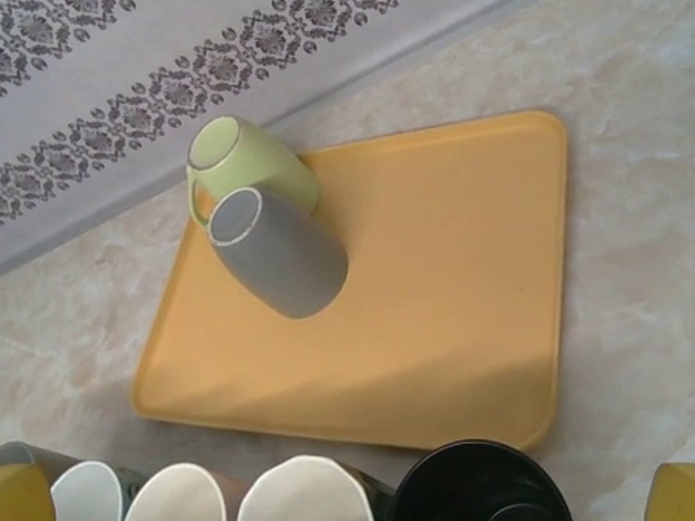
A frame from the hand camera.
> which direction does the smooth orange-yellow tray at pixel column 433, row 350 need to go to line up with the gripper, right or left as seen in the picture? Return JSON.
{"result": "left"}
> Looking at this image, is the smooth orange-yellow tray at pixel column 433, row 350 placed to the right or the left of the light blue mug? Return JSON.
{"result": "right"}
> Quick one: down or up in the image to get the gripper clear of the light blue mug? Return JSON.
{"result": "up"}
